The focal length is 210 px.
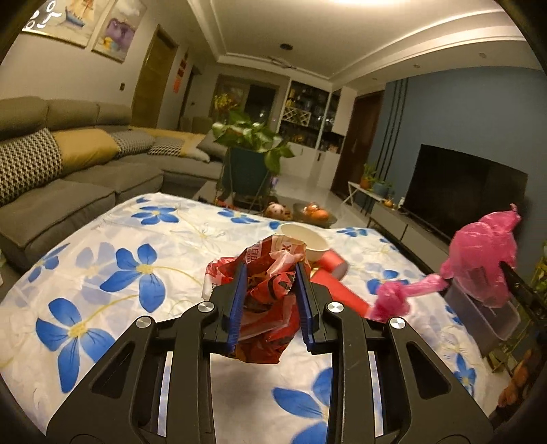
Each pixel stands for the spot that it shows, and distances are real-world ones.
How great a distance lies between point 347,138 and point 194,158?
357.5 centimetres

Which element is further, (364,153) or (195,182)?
(364,153)

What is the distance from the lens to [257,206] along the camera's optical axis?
2.850ft

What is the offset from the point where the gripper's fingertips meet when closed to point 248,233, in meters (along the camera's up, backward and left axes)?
(0.005, -0.280, 0.046)

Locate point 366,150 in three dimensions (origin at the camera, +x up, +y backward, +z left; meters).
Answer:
(1.229, -3.380, -1.731)

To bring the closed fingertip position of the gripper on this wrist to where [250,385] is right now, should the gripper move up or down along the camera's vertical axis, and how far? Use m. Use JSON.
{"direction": "down", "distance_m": 0.115}

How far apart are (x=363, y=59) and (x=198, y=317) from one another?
13.026 feet

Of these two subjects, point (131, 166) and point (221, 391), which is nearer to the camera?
point (221, 391)

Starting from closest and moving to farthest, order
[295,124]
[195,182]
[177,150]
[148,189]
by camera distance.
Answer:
[148,189], [195,182], [177,150], [295,124]

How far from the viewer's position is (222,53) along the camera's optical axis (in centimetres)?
355.5

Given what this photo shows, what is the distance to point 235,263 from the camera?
119 millimetres

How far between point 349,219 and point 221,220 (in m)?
2.570

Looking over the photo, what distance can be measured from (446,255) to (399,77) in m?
2.877

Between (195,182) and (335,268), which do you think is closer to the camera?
(335,268)

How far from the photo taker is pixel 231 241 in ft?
1.166

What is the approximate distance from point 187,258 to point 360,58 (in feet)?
13.030

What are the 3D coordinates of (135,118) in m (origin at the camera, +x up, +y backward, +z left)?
(1.376, -2.186, 1.874)

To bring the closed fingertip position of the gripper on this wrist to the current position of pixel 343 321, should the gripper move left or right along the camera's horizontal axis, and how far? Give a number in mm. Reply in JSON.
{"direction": "right", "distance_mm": 27}

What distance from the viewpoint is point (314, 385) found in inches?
5.95

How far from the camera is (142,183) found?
1.126 m

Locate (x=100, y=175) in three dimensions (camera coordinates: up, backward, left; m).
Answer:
(0.257, -0.925, 1.036)

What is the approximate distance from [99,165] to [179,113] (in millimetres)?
3257

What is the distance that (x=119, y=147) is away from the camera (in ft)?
4.275

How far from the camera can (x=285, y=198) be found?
1215mm

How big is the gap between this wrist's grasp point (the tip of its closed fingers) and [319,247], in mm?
145

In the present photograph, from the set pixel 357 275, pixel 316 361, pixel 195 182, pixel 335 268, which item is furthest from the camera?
pixel 195 182

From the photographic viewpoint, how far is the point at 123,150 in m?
1.366
